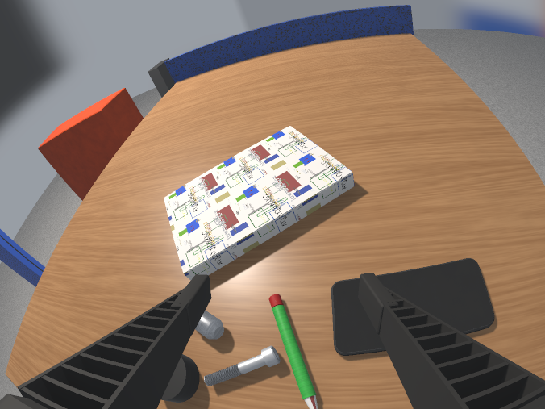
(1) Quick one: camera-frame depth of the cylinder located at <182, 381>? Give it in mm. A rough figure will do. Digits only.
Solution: 212
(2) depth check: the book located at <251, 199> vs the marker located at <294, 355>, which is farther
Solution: book
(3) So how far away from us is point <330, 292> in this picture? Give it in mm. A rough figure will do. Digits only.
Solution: 262
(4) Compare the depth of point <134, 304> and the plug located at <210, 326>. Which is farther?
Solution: point <134, 304>
